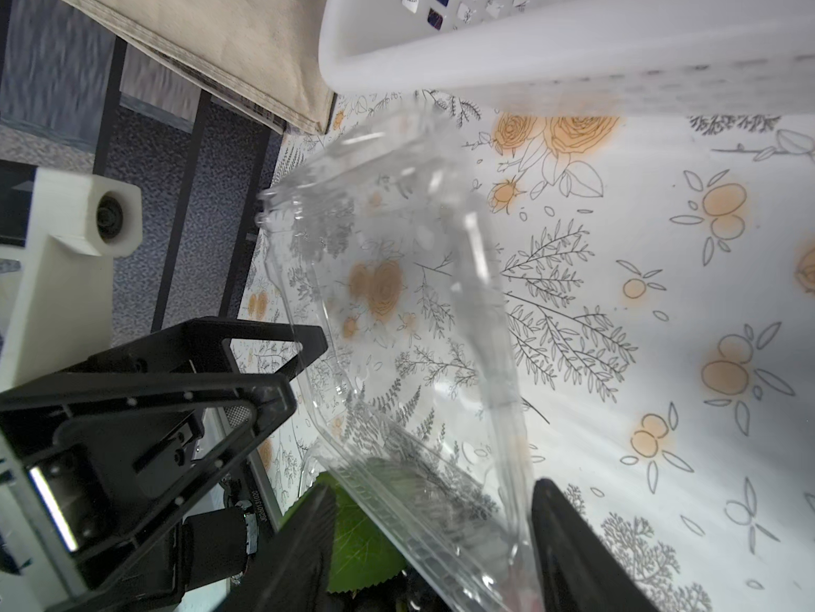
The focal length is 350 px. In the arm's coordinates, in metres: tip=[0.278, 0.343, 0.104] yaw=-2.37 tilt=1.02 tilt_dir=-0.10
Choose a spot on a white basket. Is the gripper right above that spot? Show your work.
White basket: pixel (628, 46)
Going straight down, the gripper lands at: (580, 461)
Error right in the image ≈ 0.064 m
Error up in the image ≈ 0.079 m
Image right, in the arm's axes = (cos(yaw), sin(yaw)) = (cos(-2.37), sin(-2.37)) = (-0.717, -0.697)
Image up, in the arm's axes = (-sin(yaw), cos(yaw)) = (0.697, -0.717)
Move = error right × image right + error up × image up = 0.064 × (-0.717, -0.697) + 0.079 × (0.697, -0.717) = (0.009, -0.101) m
Target = tip + move = (0.278, 0.343) + (0.009, -0.101) = (0.287, 0.242) m
Length of the move = √(0.009² + (-0.101)²) = 0.101 m
Lined up (within 0.02 m)? 0.101 ≥ 0.02, so no
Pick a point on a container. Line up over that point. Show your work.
Container: pixel (439, 442)
Going straight down, the gripper lands at: (580, 461)
Error right in the image ≈ -0.087 m
Error up in the image ≈ 0.000 m
Image right, in the arm's axes = (cos(yaw), sin(yaw)) = (cos(-2.37), sin(-2.37)) = (-0.717, -0.697)
Image up, in the arm's axes = (-sin(yaw), cos(yaw)) = (0.697, -0.717)
Move = error right × image right + error up × image up = -0.087 × (-0.717, -0.697) + 0.000 × (0.697, -0.717) = (0.062, 0.061) m
Target = tip + move = (0.278, 0.343) + (0.062, 0.061) = (0.340, 0.404) m
Length of the move = √(0.062² + 0.061²) = 0.087 m
Already lined up (within 0.02 m)? 0.087 ≥ 0.02, so no
